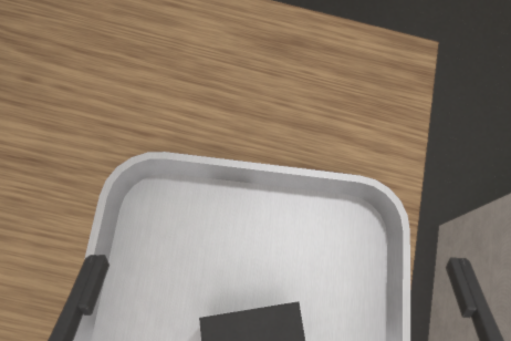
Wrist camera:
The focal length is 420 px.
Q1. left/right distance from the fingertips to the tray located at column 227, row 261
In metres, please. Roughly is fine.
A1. My estimate is 0.05 metres left.

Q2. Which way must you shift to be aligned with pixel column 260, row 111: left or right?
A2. It's left for pixel column 260, row 111.

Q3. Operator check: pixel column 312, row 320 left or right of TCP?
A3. Pretty sure it's right.

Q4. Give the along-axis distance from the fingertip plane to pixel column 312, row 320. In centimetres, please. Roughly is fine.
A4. Still 12 centimetres.

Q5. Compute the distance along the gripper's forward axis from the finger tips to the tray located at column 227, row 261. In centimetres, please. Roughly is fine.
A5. 17 centimetres more.

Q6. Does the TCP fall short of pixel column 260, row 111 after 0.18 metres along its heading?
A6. yep

